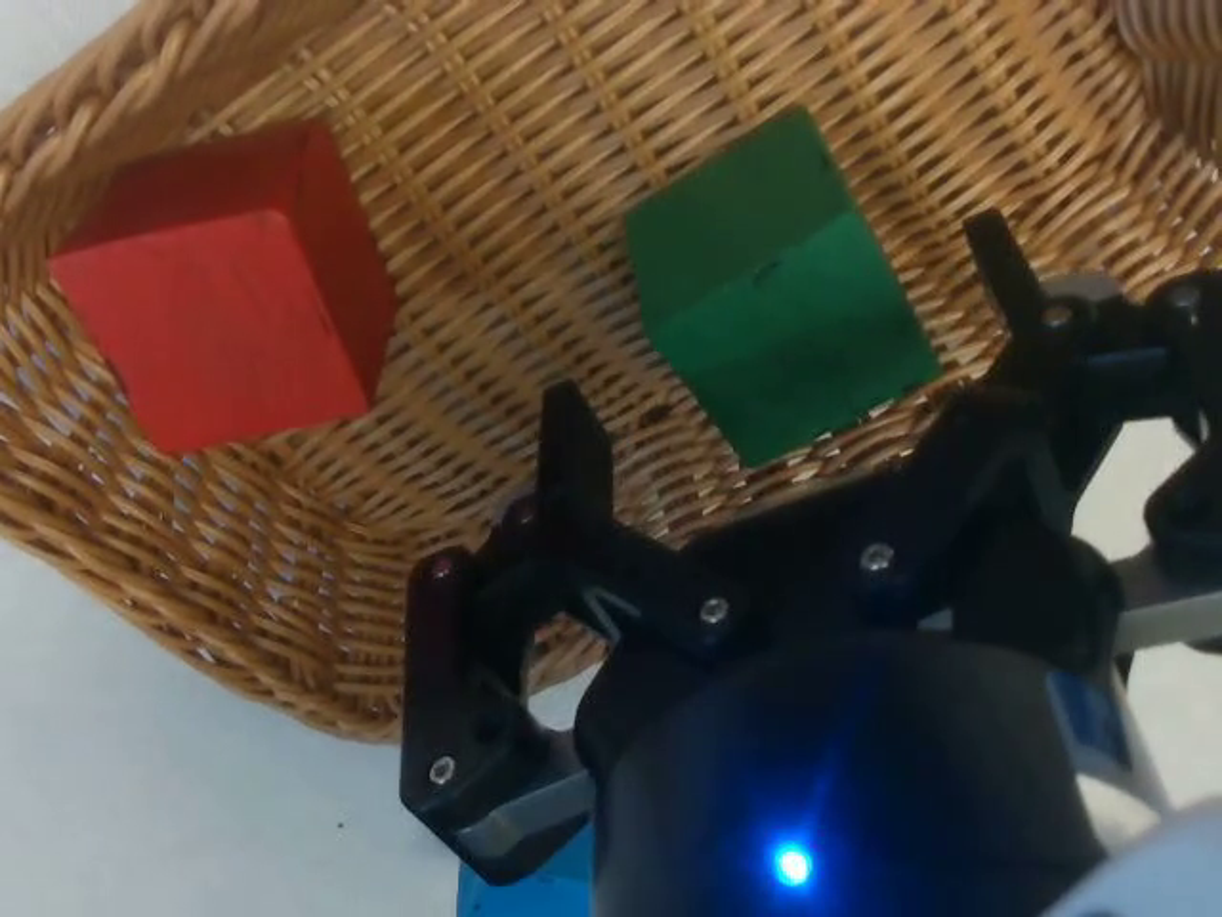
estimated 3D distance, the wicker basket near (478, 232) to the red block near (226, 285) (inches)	3
